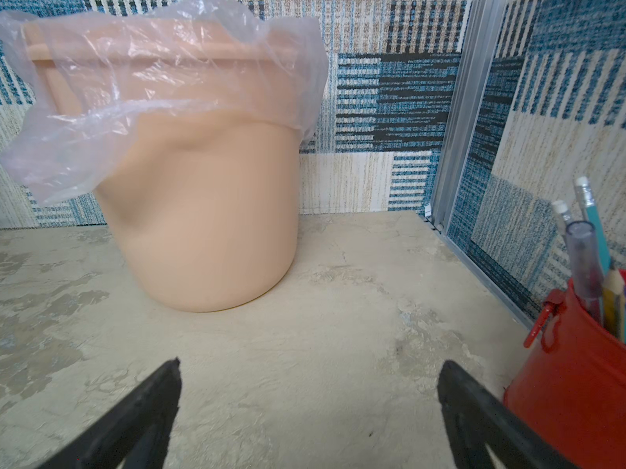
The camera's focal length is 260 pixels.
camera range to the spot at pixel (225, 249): 25.8 cm
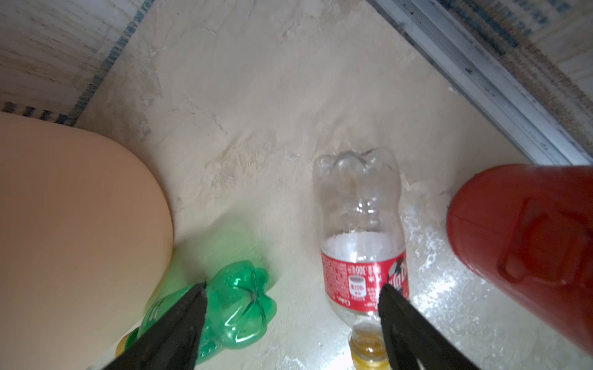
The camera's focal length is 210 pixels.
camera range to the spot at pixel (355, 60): 18.7 cm
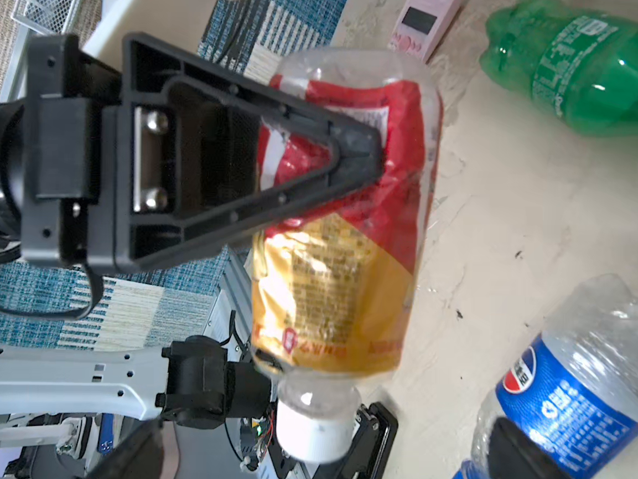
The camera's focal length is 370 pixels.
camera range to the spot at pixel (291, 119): 11.4 cm
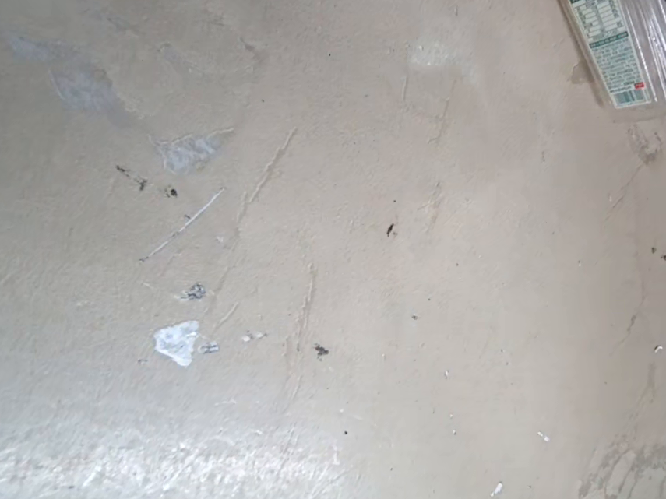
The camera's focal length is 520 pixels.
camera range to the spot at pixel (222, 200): 22.7 cm
